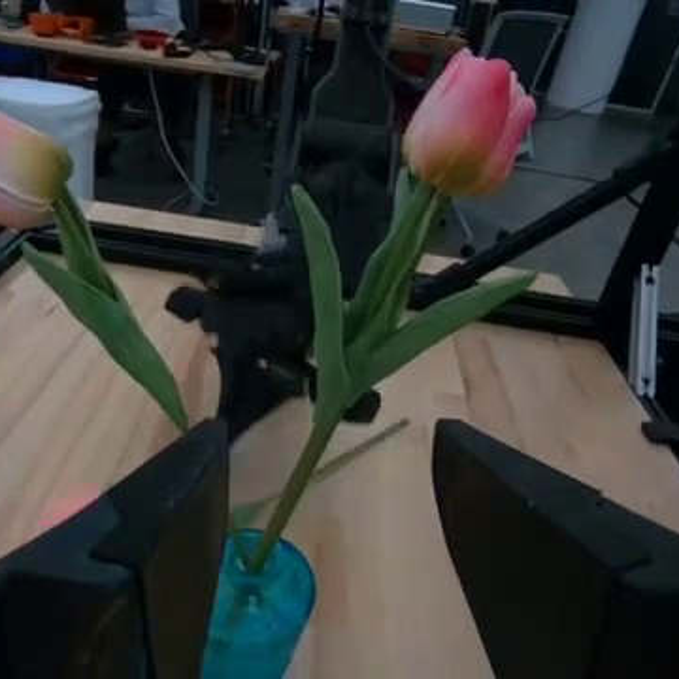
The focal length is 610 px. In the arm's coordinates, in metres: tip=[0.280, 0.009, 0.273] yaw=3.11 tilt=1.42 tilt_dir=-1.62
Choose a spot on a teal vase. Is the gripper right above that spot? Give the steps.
Teal vase: pixel (264, 600)
Going straight down, the gripper lands: below the picture
Offset right in the picture ~ 0.007 m
Offset up in the picture ~ 0.123 m
Picture right, in the arm's axes = (cos(yaw), sin(yaw)) = (cos(3.11), sin(3.11)) = (-1.000, 0.032)
Picture up, in the arm's axes = (-sin(yaw), cos(yaw)) = (-0.032, -1.000)
Move = offset right * picture right + offset up * picture up = 0.007 * (-1.000, 0.032) + 0.123 * (-0.032, -1.000) = (-0.011, -0.123) m
Target = tip + move = (0.280, 0.009) + (-0.011, -0.123) = (0.269, -0.114) m
Distance to move = sqrt((-0.011)**2 + (-0.123)**2) = 0.123 m
Lined up (within 0.02 m)? 0.123 >= 0.02, so no
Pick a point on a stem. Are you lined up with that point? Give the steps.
Stem: pixel (323, 425)
Going straight down, the gripper lands: below the picture
Offset right in the picture ~ 0.019 m
Offset up in the picture ~ 0.128 m
Picture right, in the arm's axes = (cos(yaw), sin(yaw)) = (cos(3.11), sin(3.11)) = (-1.000, 0.032)
Picture up, in the arm's axes = (-sin(yaw), cos(yaw)) = (-0.032, -1.000)
Move = offset right * picture right + offset up * picture up = 0.019 * (-1.000, 0.032) + 0.128 * (-0.032, -1.000) = (-0.023, -0.127) m
Target = tip + move = (0.280, 0.009) + (-0.023, -0.127) = (0.257, -0.118) m
Distance to move = sqrt((-0.023)**2 + (-0.127)**2) = 0.129 m
Lined up (within 0.02 m)? 0.129 >= 0.02, so no
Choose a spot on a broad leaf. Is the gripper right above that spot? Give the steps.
Broad leaf: pixel (100, 314)
Going straight down, the gripper lands: below the picture
Offset right in the picture ~ -0.074 m
Offset up in the picture ~ 0.120 m
Picture right, in the arm's axes = (cos(yaw), sin(yaw)) = (cos(3.11), sin(3.11)) = (-1.000, 0.032)
Picture up, in the arm's axes = (-sin(yaw), cos(yaw)) = (-0.032, -1.000)
Move = offset right * picture right + offset up * picture up = -0.074 * (-1.000, 0.032) + 0.120 * (-0.032, -1.000) = (0.070, -0.122) m
Target = tip + move = (0.280, 0.009) + (0.070, -0.122) = (0.350, -0.113) m
Distance to move = sqrt(0.070**2 + (-0.122)**2) = 0.141 m
Lined up (within 0.02 m)? 0.141 >= 0.02, so no
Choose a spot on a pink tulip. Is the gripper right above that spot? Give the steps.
Pink tulip: pixel (474, 115)
Going straight down, the gripper lands: below the picture
Offset right in the picture ~ 0.049 m
Offset up in the picture ~ 0.133 m
Picture right, in the arm's axes = (cos(yaw), sin(yaw)) = (cos(3.11), sin(3.11)) = (-1.000, 0.032)
Picture up, in the arm's axes = (-sin(yaw), cos(yaw)) = (-0.032, -1.000)
Move = offset right * picture right + offset up * picture up = 0.049 * (-1.000, 0.032) + 0.133 * (-0.032, -1.000) = (-0.053, -0.131) m
Target = tip + move = (0.280, 0.009) + (-0.053, -0.131) = (0.227, -0.122) m
Distance to move = sqrt((-0.053)**2 + (-0.131)**2) = 0.141 m
Lined up (within 0.02 m)? 0.141 >= 0.02, so no
